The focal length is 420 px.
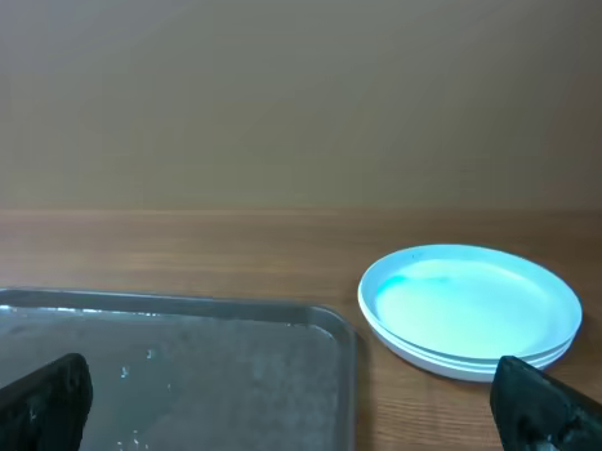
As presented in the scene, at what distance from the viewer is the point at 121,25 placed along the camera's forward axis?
53.1 cm

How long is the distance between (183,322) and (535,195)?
50.7cm

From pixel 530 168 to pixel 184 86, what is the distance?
0.488 metres

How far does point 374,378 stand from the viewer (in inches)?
13.18

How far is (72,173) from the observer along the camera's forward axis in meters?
0.633

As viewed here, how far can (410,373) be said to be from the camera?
1.114 feet

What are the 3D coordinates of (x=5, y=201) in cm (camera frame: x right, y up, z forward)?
(-48.2, 3.9, 66.6)

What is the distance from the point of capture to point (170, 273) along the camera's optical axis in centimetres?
48.2

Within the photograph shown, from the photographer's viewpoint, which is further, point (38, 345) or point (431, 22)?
point (431, 22)

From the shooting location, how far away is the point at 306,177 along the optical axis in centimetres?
61.0

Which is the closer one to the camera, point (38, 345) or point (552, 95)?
point (38, 345)

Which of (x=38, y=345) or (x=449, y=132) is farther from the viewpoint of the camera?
(x=449, y=132)

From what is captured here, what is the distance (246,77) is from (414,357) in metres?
0.405

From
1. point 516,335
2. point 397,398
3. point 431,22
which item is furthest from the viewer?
point 431,22

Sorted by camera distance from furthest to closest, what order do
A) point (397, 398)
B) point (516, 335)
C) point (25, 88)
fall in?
point (25, 88) > point (516, 335) > point (397, 398)

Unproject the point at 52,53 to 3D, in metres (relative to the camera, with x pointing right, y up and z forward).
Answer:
(-0.338, 0.234, 0.553)

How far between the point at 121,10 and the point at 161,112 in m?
0.134

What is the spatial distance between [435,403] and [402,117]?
0.375 meters

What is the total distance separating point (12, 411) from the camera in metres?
0.068

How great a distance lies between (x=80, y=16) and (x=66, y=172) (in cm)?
22.9

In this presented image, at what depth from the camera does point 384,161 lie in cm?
59.2

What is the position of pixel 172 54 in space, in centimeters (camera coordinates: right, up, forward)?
(-17.0, 22.6, 54.4)

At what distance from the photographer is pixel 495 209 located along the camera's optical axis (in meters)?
0.612
